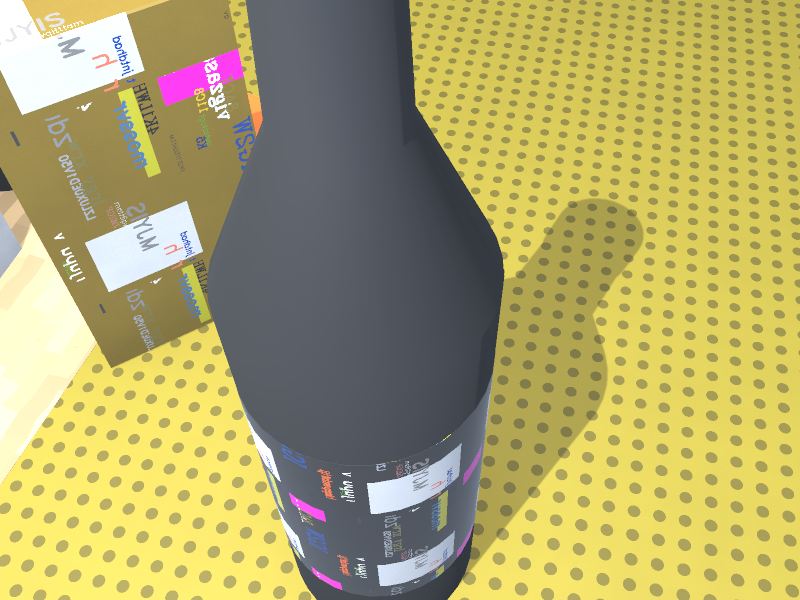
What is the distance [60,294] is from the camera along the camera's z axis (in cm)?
45.5

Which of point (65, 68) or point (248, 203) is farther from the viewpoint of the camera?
point (65, 68)

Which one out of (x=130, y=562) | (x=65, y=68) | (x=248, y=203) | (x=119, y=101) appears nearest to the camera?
(x=248, y=203)

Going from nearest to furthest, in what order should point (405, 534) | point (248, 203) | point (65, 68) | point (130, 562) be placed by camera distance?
point (248, 203), point (405, 534), point (65, 68), point (130, 562)

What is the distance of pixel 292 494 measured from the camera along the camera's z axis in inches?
10.43

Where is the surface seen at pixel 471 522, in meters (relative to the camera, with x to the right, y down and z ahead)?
(0.026, 0.082, 0.322)

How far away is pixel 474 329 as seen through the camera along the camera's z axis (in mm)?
209

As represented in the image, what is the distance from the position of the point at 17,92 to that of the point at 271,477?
15.7 centimetres

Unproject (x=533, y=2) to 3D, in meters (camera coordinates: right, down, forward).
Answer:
(0.090, -0.201, 0.592)

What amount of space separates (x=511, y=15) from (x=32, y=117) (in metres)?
0.365

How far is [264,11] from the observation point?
15.0cm

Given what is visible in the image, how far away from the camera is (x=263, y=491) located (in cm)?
38.9

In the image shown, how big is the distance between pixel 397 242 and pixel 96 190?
20.2 cm

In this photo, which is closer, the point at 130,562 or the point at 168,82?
the point at 168,82

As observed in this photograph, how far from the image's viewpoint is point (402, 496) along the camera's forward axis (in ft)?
0.825

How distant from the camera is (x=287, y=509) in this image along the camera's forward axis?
284 mm

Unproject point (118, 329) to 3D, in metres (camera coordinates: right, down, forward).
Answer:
(-0.132, 0.014, 0.410)

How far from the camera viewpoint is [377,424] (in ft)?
0.702

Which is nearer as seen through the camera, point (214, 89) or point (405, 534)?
point (405, 534)

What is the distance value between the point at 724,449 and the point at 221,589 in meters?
0.229

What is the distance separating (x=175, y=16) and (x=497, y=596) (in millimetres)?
256

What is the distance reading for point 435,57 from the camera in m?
0.560

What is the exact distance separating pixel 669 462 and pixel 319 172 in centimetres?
27.5
